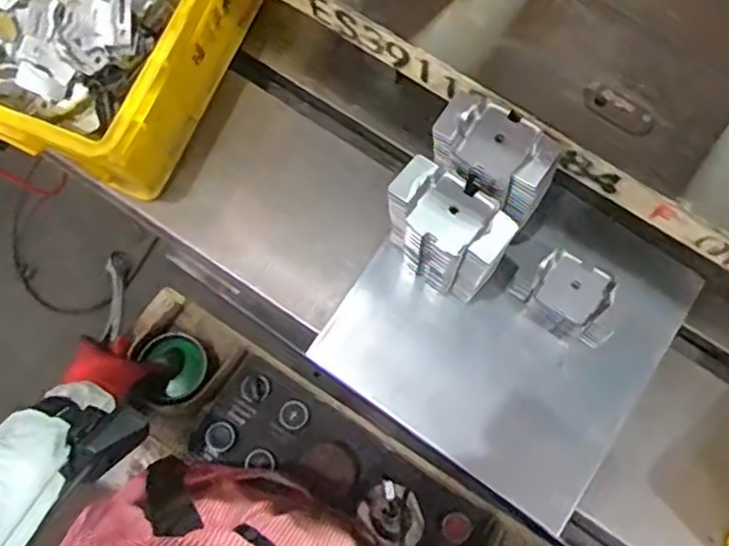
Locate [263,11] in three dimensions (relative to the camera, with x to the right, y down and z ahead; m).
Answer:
(-0.100, -0.260, 0.678)

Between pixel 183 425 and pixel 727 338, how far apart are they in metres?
0.552

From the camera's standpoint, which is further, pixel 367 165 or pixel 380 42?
pixel 367 165

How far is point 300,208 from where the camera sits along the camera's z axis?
65.5 centimetres

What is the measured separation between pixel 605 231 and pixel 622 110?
14.2 centimetres

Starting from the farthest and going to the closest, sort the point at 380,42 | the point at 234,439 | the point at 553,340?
the point at 234,439, the point at 553,340, the point at 380,42

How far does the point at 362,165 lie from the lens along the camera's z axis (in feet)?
2.136

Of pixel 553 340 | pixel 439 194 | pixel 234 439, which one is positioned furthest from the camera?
pixel 234 439

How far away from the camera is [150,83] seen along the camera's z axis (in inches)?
21.26

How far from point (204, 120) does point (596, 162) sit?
0.365 m

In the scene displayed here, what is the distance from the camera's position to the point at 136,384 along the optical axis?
64.9 cm

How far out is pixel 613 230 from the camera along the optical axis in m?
0.638

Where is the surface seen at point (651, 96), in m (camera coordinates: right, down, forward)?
(0.221, -0.136, 0.525)

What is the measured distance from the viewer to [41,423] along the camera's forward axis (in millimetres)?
532

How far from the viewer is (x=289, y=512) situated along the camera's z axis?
533mm

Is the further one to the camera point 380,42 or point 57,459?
point 380,42

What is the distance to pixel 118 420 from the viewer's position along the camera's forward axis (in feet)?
1.845

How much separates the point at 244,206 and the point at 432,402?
0.839 feet

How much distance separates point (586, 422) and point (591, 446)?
2.1 cm

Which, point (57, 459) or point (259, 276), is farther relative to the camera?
point (259, 276)

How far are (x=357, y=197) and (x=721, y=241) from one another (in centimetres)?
30.9

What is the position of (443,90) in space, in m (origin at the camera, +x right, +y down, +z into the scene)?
(0.065, -0.150, 0.561)

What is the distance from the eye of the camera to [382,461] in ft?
2.373
